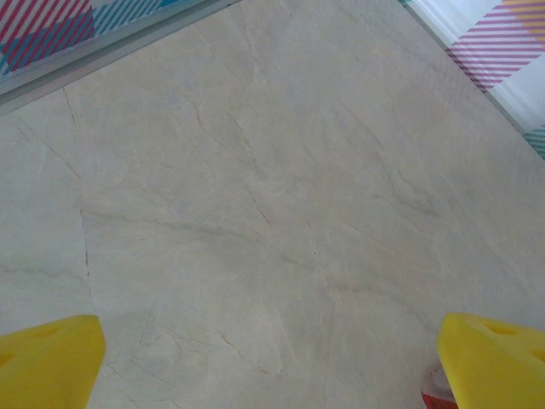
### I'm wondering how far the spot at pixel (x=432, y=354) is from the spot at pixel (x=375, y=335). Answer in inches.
approx. 2.6 inches

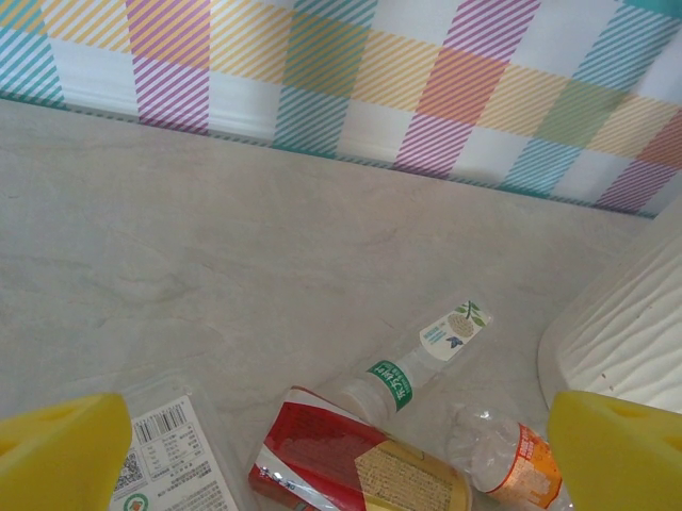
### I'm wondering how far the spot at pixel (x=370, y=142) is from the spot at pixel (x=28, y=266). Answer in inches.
approx. 16.5 inches

